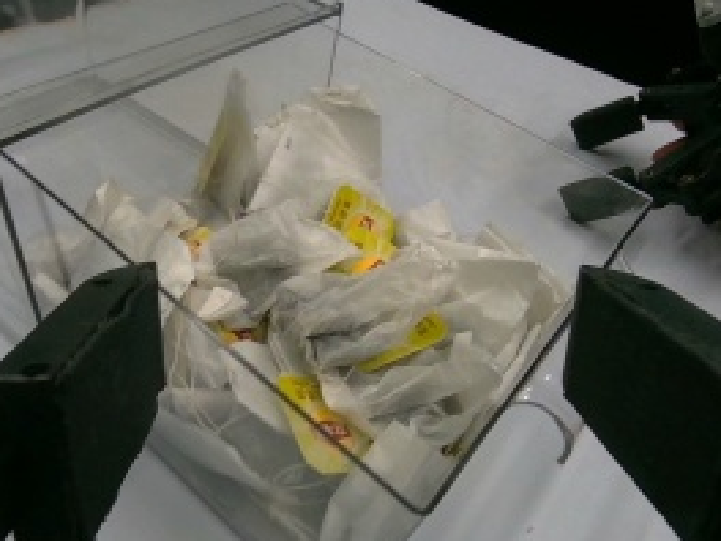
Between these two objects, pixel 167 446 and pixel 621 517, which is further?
pixel 621 517

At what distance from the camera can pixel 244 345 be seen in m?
0.185

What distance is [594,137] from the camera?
40.9 centimetres

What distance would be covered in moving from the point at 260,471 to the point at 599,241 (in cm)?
14.3

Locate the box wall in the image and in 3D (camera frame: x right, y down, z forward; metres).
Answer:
(135, 69), at (-0.071, -0.063, 0.180)

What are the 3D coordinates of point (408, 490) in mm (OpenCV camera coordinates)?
(12, 56, 153)

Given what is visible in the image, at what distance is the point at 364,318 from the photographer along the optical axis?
18.1 centimetres

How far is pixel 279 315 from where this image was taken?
0.192 metres

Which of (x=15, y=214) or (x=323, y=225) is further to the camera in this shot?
(x=323, y=225)

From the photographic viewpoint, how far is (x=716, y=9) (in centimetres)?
28.8

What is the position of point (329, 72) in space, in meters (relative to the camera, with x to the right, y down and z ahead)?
(-0.014, -0.086, 0.256)

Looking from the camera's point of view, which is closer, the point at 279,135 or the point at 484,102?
the point at 279,135

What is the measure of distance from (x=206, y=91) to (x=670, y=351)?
22.0 cm

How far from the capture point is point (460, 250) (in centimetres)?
20.9

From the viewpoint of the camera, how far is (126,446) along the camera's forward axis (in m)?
0.082

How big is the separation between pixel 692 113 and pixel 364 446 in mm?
306

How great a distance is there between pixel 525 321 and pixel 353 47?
0.130 m

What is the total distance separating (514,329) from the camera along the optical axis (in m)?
0.198

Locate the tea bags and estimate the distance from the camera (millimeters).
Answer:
(326, 293), 184 millimeters
